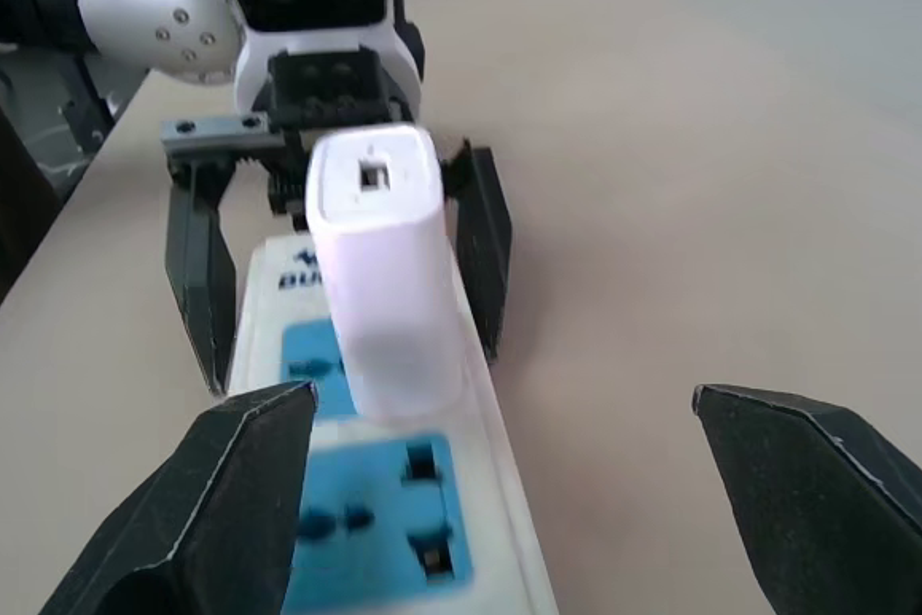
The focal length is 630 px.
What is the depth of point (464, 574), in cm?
11.3
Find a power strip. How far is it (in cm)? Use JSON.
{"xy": [470, 596], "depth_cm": 11.0}
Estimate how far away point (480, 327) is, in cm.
18.3
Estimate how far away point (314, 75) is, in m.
0.200
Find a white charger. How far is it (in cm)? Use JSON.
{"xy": [375, 187], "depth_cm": 12.3}
